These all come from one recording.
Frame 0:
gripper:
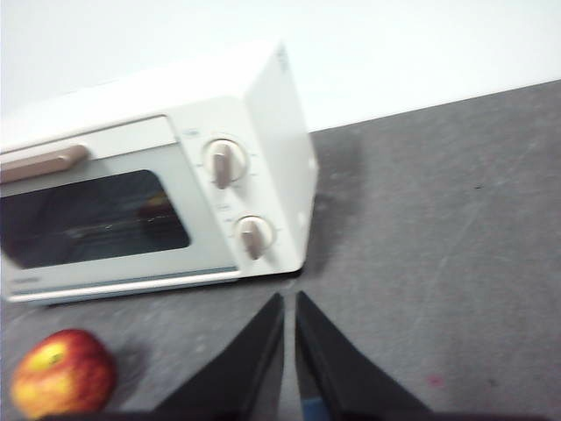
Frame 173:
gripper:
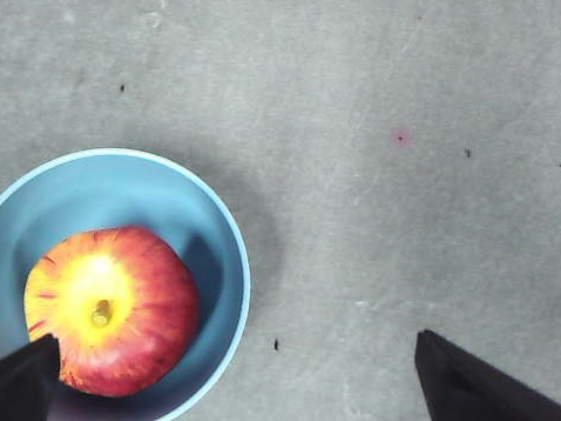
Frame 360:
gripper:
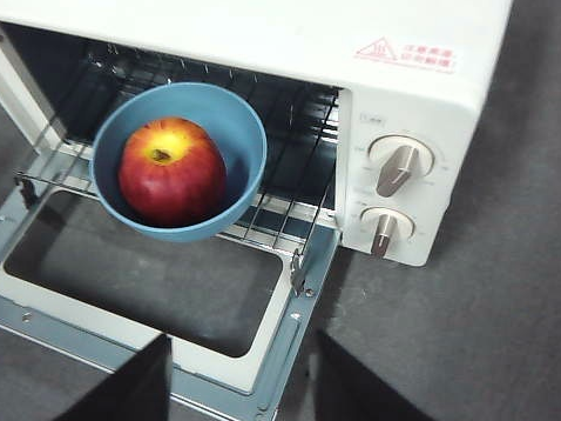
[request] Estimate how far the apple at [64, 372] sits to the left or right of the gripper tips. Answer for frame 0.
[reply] left by 17.2 cm
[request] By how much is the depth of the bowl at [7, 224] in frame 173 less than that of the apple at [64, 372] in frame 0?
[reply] 6.6 cm
